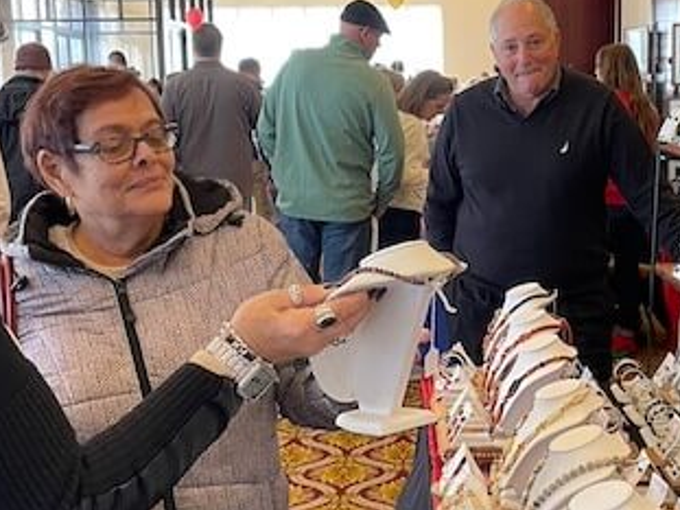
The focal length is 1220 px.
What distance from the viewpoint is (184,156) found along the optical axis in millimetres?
6167

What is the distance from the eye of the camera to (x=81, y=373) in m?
1.54

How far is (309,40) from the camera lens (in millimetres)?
20644

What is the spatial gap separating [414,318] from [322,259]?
13.5 ft

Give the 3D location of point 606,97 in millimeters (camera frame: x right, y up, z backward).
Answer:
(680, 402, -3078)

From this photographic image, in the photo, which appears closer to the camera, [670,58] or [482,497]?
[482,497]

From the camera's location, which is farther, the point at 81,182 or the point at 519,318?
the point at 519,318

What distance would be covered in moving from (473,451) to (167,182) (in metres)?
0.86

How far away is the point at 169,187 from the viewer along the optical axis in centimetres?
161

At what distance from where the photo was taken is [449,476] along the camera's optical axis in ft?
6.61

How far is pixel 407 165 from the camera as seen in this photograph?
594 centimetres

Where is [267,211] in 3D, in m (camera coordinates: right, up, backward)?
(-0.47, 0.29, -8.07)

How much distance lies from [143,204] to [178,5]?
14.4m

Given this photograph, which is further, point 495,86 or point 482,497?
point 495,86

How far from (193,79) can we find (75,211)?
457 cm

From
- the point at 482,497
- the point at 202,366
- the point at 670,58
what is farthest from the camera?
the point at 670,58

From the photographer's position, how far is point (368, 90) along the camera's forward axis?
17.3 ft

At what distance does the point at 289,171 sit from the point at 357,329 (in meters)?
4.00

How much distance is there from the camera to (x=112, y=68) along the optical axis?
1.67 m

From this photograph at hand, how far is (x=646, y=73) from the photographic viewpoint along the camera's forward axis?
5.90 meters

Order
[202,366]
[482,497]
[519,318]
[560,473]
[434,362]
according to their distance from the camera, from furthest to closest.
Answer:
[434,362], [519,318], [482,497], [560,473], [202,366]

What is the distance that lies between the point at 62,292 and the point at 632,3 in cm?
590

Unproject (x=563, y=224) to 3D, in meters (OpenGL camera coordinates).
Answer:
(0.56, 0.08, -3.06)
